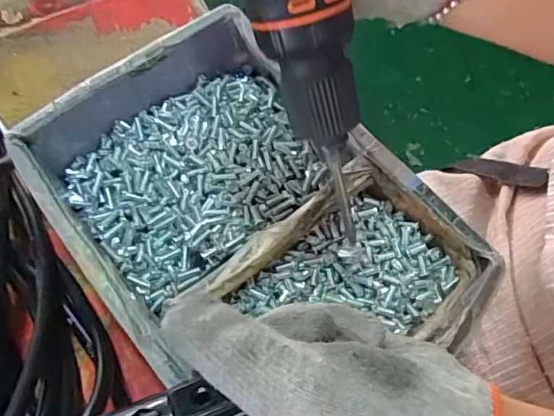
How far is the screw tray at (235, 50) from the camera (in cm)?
32.5
